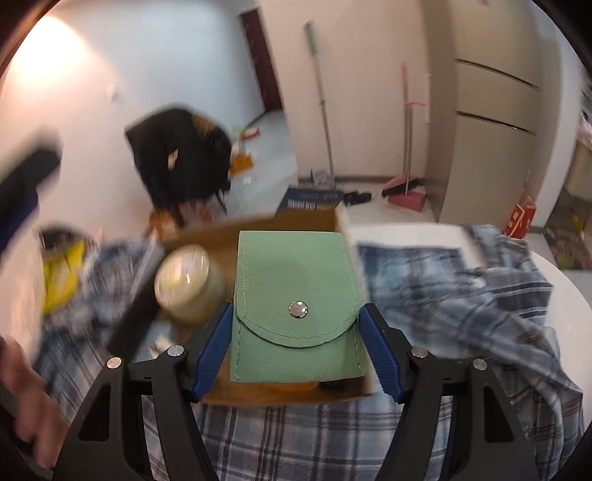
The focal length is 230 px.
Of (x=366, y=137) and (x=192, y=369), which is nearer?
(x=192, y=369)

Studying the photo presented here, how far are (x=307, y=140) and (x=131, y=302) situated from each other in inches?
59.48

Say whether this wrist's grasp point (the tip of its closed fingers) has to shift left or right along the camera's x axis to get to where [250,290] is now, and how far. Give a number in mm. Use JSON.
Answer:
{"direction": "left", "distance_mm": 26}

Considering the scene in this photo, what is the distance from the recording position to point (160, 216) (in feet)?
5.062

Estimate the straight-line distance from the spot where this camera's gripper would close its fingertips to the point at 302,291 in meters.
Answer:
0.014

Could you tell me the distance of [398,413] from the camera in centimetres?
13.1

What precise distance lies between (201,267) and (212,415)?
0.469 ft

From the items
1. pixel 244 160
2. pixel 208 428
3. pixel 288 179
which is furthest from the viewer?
pixel 244 160

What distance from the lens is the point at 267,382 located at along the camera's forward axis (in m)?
0.096

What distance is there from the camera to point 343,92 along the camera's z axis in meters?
1.133

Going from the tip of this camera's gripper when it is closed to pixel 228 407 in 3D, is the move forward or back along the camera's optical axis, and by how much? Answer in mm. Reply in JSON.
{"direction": "forward", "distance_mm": 29}

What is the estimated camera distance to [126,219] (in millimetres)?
1469

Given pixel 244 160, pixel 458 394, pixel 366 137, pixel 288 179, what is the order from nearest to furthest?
pixel 458 394 → pixel 366 137 → pixel 288 179 → pixel 244 160

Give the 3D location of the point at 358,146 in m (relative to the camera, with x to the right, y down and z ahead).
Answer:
(0.424, -0.676, 1.379)

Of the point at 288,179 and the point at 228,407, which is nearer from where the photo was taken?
the point at 228,407

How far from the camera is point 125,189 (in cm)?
142.9

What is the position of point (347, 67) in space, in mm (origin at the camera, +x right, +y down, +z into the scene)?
(309, -1058, 1001)

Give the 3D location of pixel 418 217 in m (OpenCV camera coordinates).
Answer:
(0.766, -0.185, 1.260)

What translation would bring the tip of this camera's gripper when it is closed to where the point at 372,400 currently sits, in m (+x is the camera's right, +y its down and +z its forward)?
(0.061, 0.086, 0.015)

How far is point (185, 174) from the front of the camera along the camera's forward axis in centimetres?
119.2

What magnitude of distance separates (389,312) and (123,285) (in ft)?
1.117

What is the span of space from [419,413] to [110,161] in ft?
6.613

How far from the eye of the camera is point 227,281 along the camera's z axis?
24.4 cm

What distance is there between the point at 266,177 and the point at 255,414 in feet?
6.486

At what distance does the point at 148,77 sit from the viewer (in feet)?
4.394

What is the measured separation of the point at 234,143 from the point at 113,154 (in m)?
1.604
